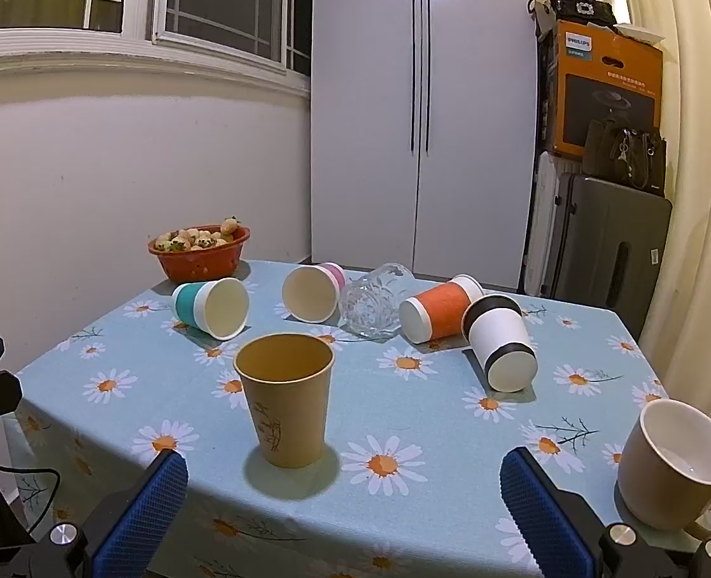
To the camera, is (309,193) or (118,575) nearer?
(118,575)

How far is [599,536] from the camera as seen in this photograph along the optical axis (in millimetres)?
59

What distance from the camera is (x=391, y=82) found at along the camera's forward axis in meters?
1.578

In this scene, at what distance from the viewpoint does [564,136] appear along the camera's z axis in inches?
47.80

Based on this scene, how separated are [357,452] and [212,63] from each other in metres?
1.201

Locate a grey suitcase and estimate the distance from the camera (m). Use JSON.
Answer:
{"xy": [610, 247], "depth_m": 1.071}

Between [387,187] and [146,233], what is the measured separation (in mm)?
1126

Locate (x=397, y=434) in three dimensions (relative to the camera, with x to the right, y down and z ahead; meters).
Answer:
(0.037, 0.123, 0.315)

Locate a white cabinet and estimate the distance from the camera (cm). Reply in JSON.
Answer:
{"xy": [422, 100], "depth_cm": 157.1}

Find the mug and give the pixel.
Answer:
(675, 464)

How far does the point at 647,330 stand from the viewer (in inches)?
42.57

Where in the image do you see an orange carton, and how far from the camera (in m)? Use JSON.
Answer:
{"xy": [607, 89], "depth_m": 1.072}

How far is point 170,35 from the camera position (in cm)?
82.4

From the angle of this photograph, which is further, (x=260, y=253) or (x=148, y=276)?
(x=260, y=253)

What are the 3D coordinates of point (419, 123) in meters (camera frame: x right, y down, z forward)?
(0.282, -0.739, 1.614)

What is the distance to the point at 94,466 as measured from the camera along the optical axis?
0.296m

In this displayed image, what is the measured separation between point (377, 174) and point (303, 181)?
0.363 metres

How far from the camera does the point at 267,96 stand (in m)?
1.396

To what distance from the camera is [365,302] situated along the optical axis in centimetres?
47.2

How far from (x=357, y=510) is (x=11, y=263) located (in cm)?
76.5

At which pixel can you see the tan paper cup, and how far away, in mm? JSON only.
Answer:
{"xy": [284, 401], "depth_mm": 243}

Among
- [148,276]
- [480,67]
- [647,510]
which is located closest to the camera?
[647,510]
